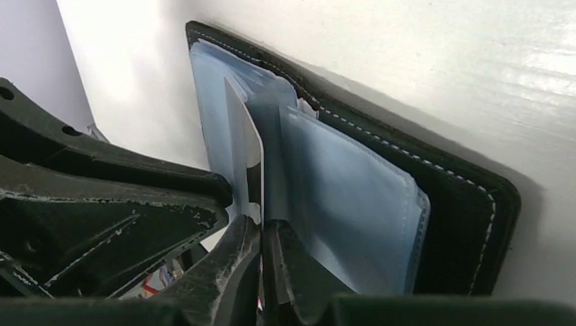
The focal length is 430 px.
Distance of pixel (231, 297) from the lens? 7.9 cm
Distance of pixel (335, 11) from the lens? 12.3 cm
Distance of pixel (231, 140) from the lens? 18.0 cm
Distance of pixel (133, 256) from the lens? 18.6 cm
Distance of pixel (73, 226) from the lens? 17.6 cm
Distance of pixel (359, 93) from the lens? 12.6 cm
